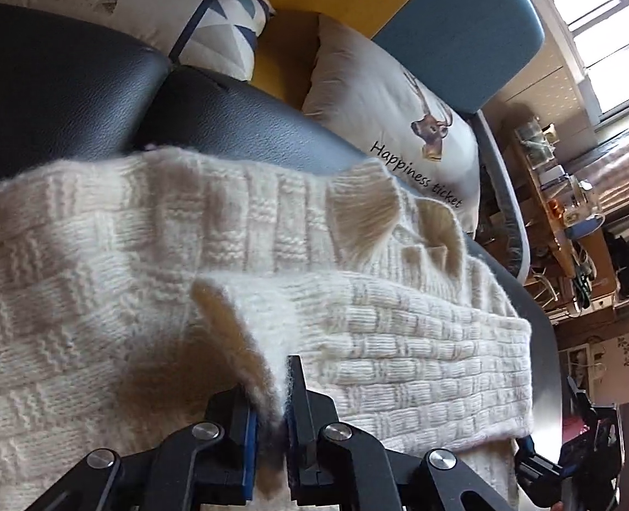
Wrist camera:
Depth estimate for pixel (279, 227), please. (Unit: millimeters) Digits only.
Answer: 165
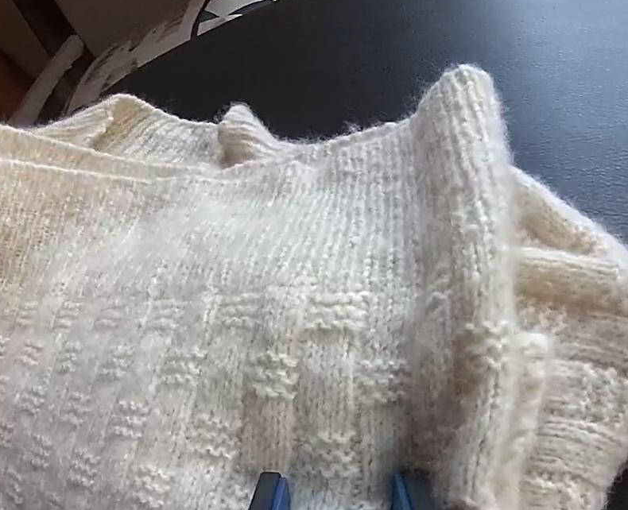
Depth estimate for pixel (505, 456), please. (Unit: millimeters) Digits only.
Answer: 92
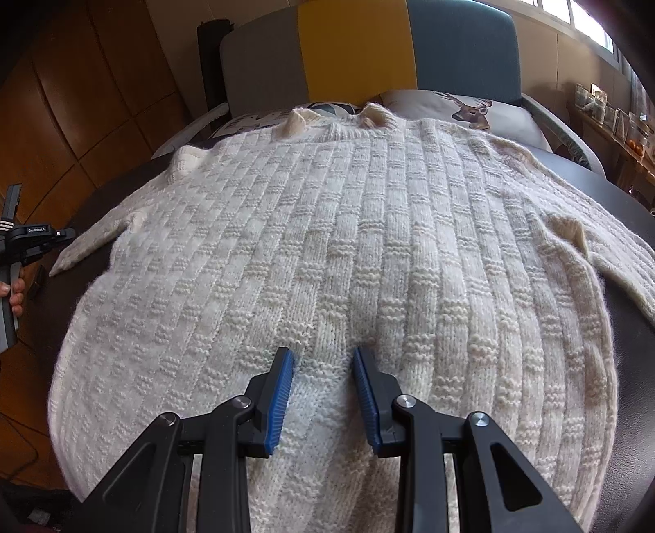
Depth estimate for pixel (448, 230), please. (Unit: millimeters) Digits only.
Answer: 145
